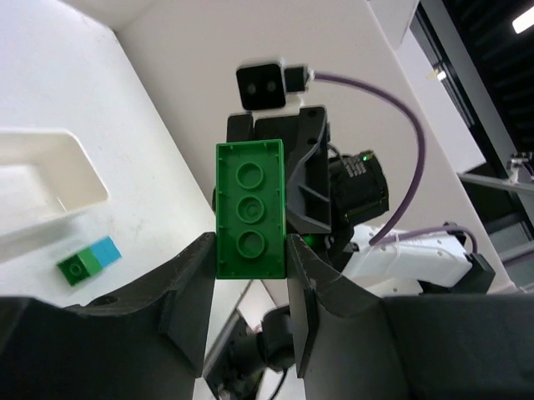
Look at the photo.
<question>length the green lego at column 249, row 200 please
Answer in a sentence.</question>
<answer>End to end, the green lego at column 249, row 200 spans about 61 millimeters.</answer>
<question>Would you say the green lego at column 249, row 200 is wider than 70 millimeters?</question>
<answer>no</answer>
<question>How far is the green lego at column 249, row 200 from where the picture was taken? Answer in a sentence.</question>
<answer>The picture puts the green lego at column 249, row 200 at a depth of 146 millimeters.</answer>
